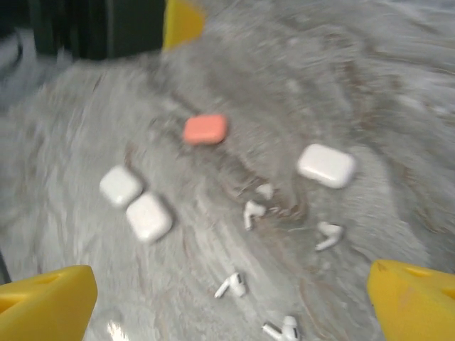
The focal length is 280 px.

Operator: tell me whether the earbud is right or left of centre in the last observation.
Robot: right
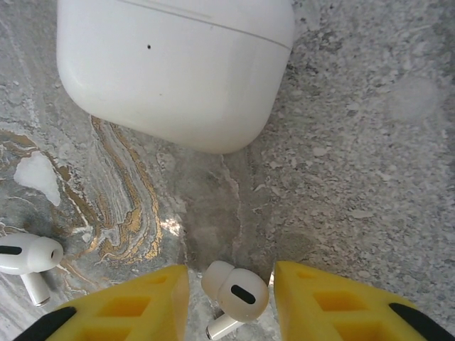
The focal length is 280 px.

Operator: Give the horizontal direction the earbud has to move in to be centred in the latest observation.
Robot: right
